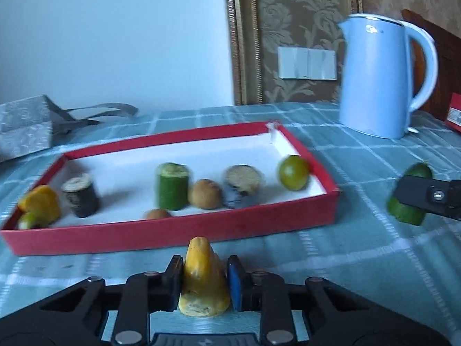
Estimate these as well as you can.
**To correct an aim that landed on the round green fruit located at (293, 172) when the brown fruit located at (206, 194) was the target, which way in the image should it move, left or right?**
left

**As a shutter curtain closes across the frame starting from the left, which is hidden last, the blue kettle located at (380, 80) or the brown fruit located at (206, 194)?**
the blue kettle

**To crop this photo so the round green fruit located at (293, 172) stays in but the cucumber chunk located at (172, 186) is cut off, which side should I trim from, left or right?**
left

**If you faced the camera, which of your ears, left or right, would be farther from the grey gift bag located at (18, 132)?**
left

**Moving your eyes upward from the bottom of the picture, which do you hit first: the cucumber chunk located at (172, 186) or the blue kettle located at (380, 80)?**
the cucumber chunk

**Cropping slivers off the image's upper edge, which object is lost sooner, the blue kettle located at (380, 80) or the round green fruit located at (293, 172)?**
the blue kettle

